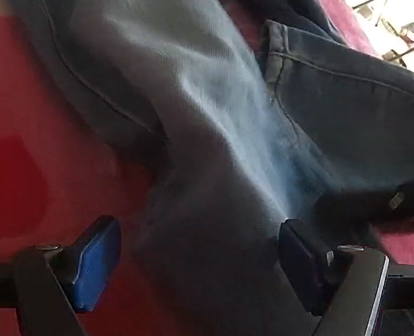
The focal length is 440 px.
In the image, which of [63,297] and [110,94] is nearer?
[63,297]

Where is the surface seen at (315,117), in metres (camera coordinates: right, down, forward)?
(0.073, -0.033, 0.294)

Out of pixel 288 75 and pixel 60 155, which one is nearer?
pixel 60 155

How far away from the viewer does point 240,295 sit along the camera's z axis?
16.7 cm

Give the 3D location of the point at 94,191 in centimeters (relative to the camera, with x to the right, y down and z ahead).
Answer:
(-4.8, 1.1, 18.8)

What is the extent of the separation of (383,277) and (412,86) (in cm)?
26.2

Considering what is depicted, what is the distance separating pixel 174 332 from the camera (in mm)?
174

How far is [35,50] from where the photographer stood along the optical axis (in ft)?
0.655

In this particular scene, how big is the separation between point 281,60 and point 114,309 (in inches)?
7.66

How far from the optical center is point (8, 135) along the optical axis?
6.85 inches

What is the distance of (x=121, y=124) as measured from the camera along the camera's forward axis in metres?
0.198

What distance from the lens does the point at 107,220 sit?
5.31 inches

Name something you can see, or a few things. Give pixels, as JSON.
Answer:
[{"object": "jeans", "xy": [139, 17]}]

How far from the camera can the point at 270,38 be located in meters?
0.288

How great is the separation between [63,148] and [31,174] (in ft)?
0.069

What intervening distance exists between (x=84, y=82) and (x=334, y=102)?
0.180 meters

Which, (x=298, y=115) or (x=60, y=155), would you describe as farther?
(x=298, y=115)

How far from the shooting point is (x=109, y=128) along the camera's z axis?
199mm
